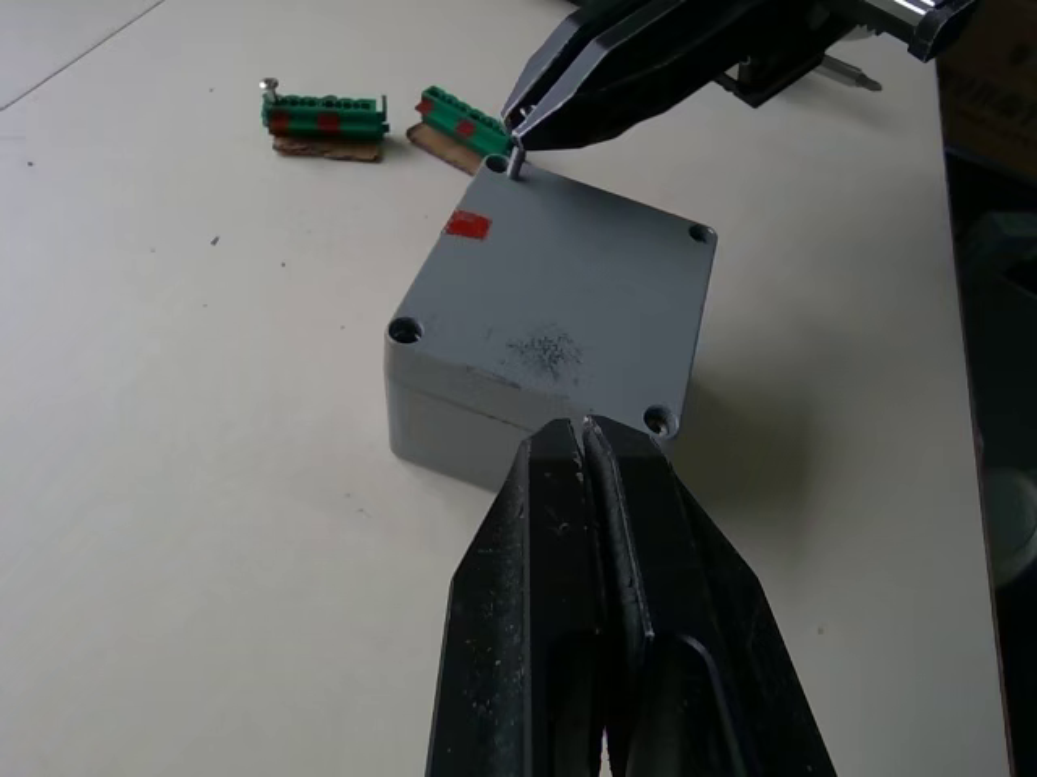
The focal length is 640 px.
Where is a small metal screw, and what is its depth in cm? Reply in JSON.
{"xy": [514, 159], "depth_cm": 18.1}
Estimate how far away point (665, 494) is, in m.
0.071
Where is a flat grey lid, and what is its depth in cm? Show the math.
Pixel: (551, 292)
Edge pixels: (435, 248), (695, 339)
Span in the image = sqrt((695 - 435)^2 + (339 - 248)^2) = 275 px
True span: about 7.1 cm
Depth = focal length * true span / span in the image = 640 * 7.1 / 275 = 16.5 cm
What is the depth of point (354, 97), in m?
0.286
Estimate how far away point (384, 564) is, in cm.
17.8
